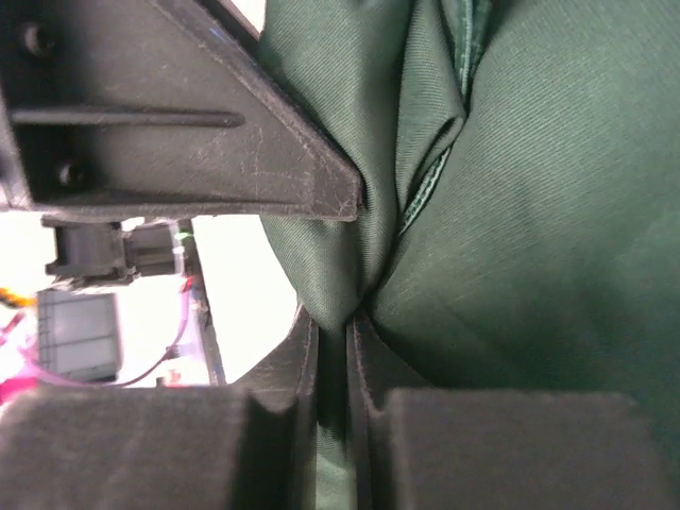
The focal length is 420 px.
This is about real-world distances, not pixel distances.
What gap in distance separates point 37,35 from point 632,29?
116mm

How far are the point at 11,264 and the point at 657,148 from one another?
0.477 m

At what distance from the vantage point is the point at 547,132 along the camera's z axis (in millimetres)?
78

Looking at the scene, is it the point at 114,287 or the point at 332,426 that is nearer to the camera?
the point at 332,426

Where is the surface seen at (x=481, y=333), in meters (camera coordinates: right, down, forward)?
(0.034, 0.018, 0.100)

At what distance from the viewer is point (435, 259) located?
0.108 metres

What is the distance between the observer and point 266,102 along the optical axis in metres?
0.094

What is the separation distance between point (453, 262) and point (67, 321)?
7.906ft

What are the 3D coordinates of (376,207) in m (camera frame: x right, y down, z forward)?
(0.009, -0.014, 0.110)

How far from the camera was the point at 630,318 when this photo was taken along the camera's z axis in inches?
2.77

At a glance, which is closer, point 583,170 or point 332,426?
point 583,170

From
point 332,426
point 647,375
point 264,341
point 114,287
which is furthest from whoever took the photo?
point 114,287

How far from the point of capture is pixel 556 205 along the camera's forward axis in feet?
0.259

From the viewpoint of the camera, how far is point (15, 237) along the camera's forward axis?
0.383 metres

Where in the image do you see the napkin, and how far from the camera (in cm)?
(511, 213), 8.8 cm

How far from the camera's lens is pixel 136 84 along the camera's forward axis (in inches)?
3.76

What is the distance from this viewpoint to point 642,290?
6.8 cm

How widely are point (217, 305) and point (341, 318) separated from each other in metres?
0.298
